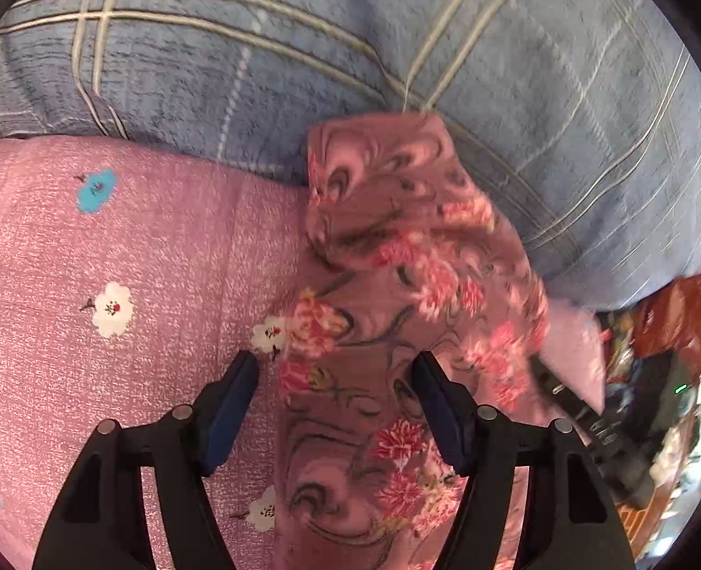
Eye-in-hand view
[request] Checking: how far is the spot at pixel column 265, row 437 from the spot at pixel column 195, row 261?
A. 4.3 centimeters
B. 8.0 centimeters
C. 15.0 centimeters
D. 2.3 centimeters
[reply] B
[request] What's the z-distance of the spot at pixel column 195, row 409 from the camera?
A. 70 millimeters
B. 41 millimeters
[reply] A
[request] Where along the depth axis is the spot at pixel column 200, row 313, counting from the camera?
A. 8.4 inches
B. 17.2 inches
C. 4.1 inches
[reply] C
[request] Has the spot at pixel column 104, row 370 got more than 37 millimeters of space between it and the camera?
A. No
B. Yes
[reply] B
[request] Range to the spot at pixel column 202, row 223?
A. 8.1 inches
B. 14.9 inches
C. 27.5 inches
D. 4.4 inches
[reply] D
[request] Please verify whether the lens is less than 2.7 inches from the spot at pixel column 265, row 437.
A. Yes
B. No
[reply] B
